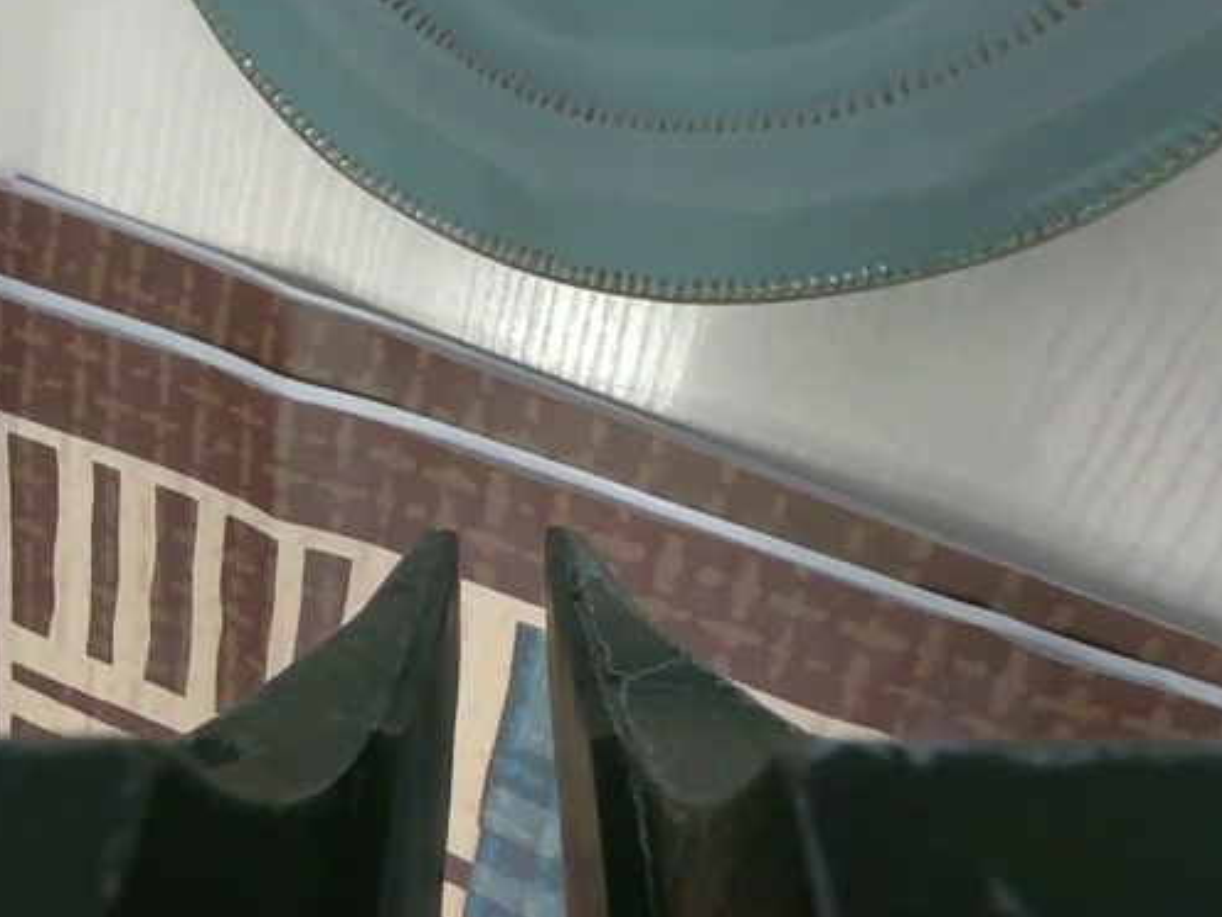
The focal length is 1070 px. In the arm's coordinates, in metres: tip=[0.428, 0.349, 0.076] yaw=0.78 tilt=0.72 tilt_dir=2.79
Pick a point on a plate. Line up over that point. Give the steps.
Plate: pixel (720, 65)
Going straight down, the gripper lands at: (612, 443)
Offset right in the image ≈ 0.019 m
Offset up in the image ≈ 0.068 m
Image right, in the arm's axes = (cos(yaw), sin(yaw)) = (cos(0.78), sin(0.78)) = (0.711, 0.703)
Image up, in the arm's axes = (-sin(yaw), cos(yaw)) = (-0.703, 0.711)
Move = offset right × image right + offset up × image up = 0.019 × (0.711, 0.703) + 0.068 × (-0.703, 0.711) = (-0.034, 0.062) m
Target = tip + move = (0.428, 0.349) + (-0.034, 0.062) = (0.394, 0.411) m
Length of the move = √((-0.034)² + 0.062²) = 0.071 m
Lined up before the move (within 0.02 m)? 0.071 ≥ 0.02, so no
